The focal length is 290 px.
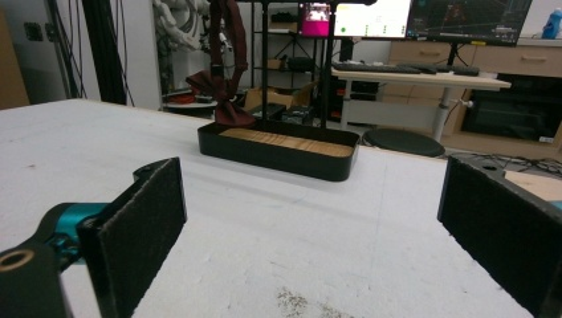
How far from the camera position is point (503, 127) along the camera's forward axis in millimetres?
2165

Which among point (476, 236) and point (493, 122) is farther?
point (493, 122)

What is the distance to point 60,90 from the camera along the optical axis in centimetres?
184.8

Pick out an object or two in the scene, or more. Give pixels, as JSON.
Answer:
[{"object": "bow tie", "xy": [220, 80]}]

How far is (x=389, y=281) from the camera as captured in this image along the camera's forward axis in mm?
188

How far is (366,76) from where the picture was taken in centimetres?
130.8

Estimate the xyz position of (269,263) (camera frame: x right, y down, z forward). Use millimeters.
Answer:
(-8, 73, 200)

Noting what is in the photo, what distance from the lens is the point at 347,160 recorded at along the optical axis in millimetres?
305

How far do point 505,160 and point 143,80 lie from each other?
2742 millimetres

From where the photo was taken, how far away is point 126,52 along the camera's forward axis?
1.997m

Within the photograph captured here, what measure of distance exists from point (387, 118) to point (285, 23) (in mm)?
1663

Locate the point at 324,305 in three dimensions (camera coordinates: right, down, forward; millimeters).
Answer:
(26, 87, 169)

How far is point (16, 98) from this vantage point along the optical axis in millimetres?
1628

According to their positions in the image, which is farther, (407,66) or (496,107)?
(496,107)

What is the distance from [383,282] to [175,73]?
3009mm

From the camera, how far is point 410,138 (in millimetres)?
1161

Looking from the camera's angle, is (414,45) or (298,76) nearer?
(414,45)

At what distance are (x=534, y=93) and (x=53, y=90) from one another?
3303 millimetres
